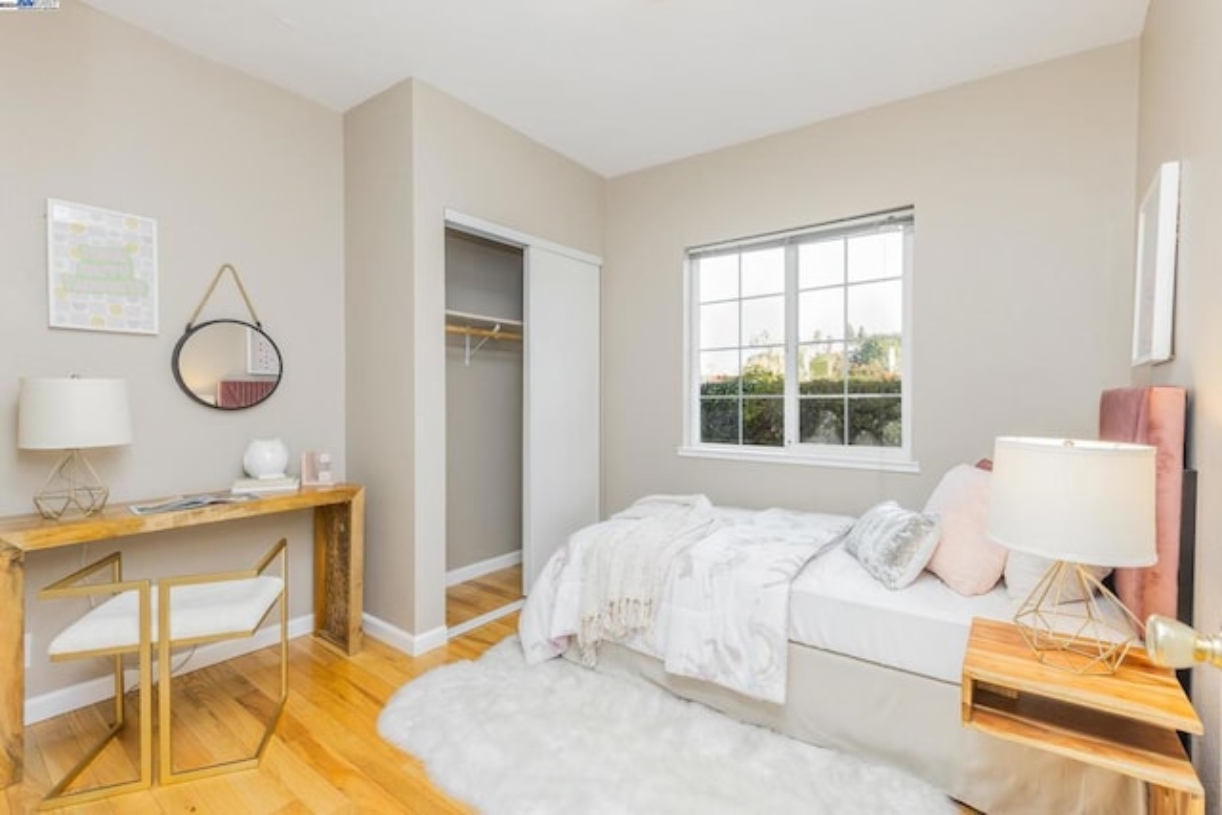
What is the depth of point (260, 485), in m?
2.549
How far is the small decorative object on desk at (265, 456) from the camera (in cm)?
261.9
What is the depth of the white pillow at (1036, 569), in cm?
177.9
